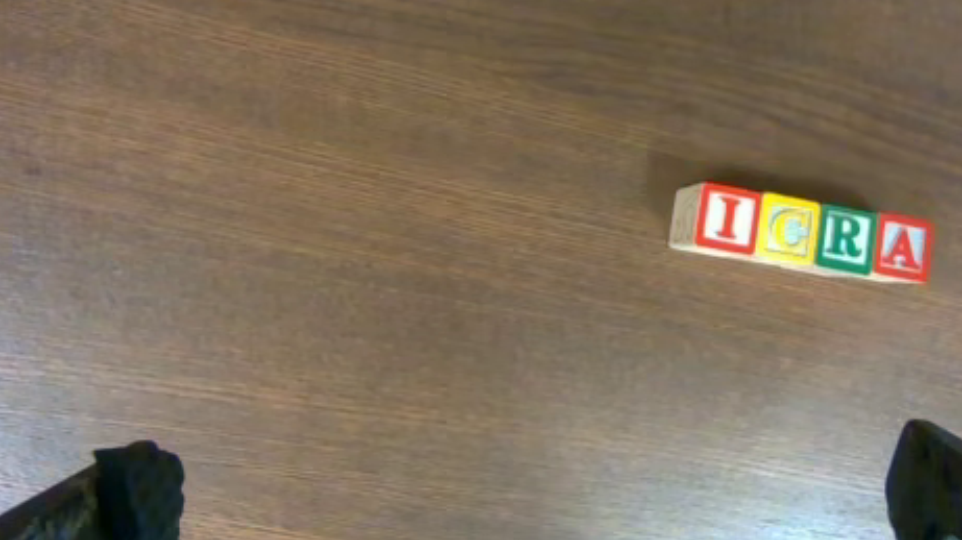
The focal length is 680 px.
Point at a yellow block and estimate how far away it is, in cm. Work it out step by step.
Position in the image: (789, 215)
Endpoints: (783, 262), (793, 198)
Size in pixels = √((793 - 783)² + (262 - 198)²) = 65 px
Physical size ≈ 3.0 cm
Distance from the camera = focal length · physical size / size in pixels = 680 · 3.0 / 65 = 31.4 cm
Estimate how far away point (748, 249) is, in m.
0.312
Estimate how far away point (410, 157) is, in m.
0.317
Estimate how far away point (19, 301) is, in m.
0.286
